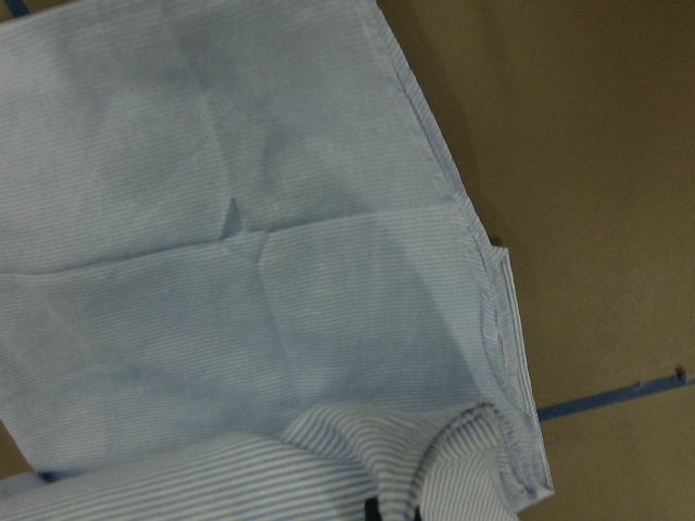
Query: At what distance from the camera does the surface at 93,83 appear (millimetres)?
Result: roughly 255 millimetres
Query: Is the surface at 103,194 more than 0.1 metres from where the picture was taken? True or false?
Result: true
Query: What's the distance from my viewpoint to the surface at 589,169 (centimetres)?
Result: roughly 25.5 centimetres
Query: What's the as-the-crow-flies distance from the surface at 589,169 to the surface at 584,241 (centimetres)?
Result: roughly 3.9 centimetres
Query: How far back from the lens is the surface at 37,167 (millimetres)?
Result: roughly 274 millimetres
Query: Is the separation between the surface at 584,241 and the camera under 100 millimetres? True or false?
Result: false
